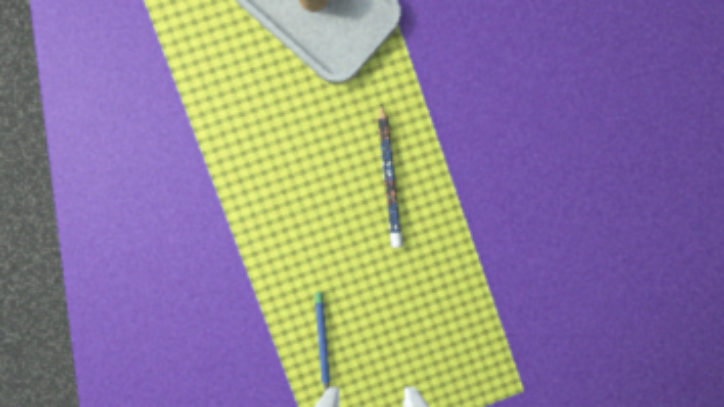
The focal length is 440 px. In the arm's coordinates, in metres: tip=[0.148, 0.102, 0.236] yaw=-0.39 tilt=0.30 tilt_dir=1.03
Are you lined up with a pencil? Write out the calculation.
Pencil: pixel (389, 178)
Spot straight below the gripper: (357, 268)
Gap right in the picture ~ 0.029 m
Gap up in the picture ~ 0.082 m
Picture right, in the arm's axes = (cos(yaw), sin(yaw)) = (cos(-0.39), sin(-0.39)) = (0.925, -0.380)
Picture up, in the arm's axes = (-sin(yaw), cos(yaw)) = (0.380, 0.925)
Move = gap right * picture right + gap up * picture up = 0.029 * (0.925, -0.380) + 0.082 * (0.380, 0.925) = (0.058, 0.065) m
Goal = tip + move = (0.148, 0.102) + (0.058, 0.065) = (0.206, 0.167) m
Length of the move = sqrt(0.058**2 + 0.065**2) = 0.087 m
Lined up (within 0.02 m)? 0.087 >= 0.02, so no
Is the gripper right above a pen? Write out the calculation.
Pen: pixel (322, 338)
Spot straight below the gripper: (357, 268)
Gap right in the picture ~ -0.032 m
Gap up in the picture ~ -0.064 m
Picture right, in the arm's axes = (cos(yaw), sin(yaw)) = (cos(-0.39), sin(-0.39)) = (0.925, -0.380)
Picture up, in the arm's axes = (-sin(yaw), cos(yaw)) = (0.380, 0.925)
Move = gap right * picture right + gap up * picture up = -0.032 * (0.925, -0.380) + (-0.064) * (0.380, 0.925) = (-0.054, -0.047) m
Goal = tip + move = (0.148, 0.102) + (-0.054, -0.047) = (0.094, 0.055) m
Length of the move = sqrt((-0.054)**2 + (-0.047)**2) = 0.072 m
Lined up (within 0.02 m)? 0.072 >= 0.02, so no
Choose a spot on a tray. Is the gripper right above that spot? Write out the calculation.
Tray: pixel (275, 5)
Spot straight below the gripper: (357, 268)
Gap right in the picture ~ -0.074 m
Gap up in the picture ~ 0.236 m
Picture right, in the arm's axes = (cos(yaw), sin(yaw)) = (cos(-0.39), sin(-0.39)) = (0.925, -0.380)
Picture up, in the arm's axes = (-sin(yaw), cos(yaw)) = (0.380, 0.925)
Move = gap right * picture right + gap up * picture up = -0.074 * (0.925, -0.380) + 0.236 * (0.380, 0.925) = (0.021, 0.246) m
Goal = tip + move = (0.148, 0.102) + (0.021, 0.246) = (0.169, 0.348) m
Length of the move = sqrt(0.021**2 + 0.246**2) = 0.247 m
Lined up (within 0.02 m)? 0.247 >= 0.02, so no
